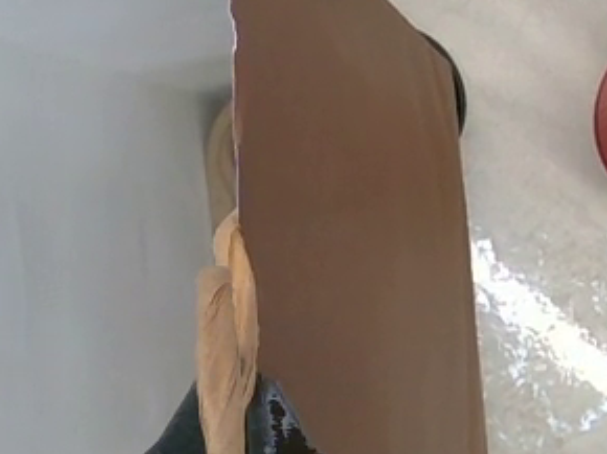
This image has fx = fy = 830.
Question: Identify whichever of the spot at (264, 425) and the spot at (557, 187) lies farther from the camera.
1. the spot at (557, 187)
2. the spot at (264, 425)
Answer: 1. the spot at (557, 187)

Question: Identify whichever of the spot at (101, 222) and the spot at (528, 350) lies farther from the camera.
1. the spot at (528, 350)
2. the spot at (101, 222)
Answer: 1. the spot at (528, 350)

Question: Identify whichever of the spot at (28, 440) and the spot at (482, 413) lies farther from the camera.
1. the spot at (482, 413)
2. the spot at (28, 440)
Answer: 1. the spot at (482, 413)

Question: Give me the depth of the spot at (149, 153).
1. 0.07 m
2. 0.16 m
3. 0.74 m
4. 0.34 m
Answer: 4. 0.34 m

